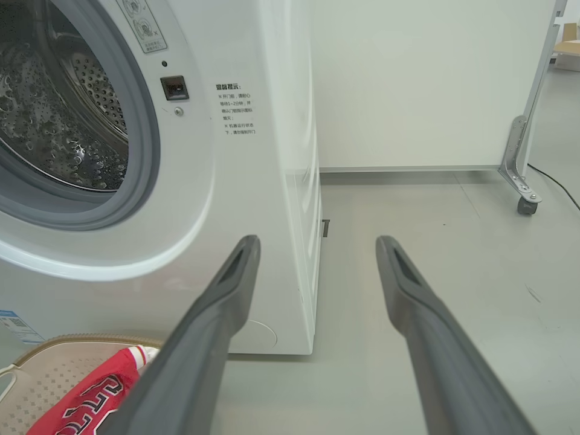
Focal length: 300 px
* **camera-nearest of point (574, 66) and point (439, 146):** point (439, 146)
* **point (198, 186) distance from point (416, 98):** 26.4 inches
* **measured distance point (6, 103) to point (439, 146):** 36.4 inches
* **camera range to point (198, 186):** 12.5 inches
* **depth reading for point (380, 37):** 27.9 inches
